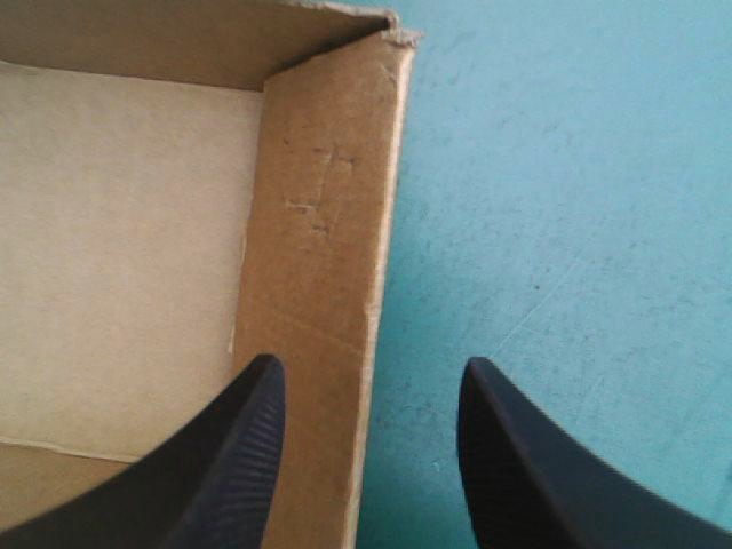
### To line the hand up with the box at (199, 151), how far left or right, and how far up or down? A rough figure will do. Tell me briefly.
7cm to the left and 2cm up, roughly.

### how far forward must the claw go to be level with the box
A rough figure will do. Answer in a sentence.
It's 15cm.

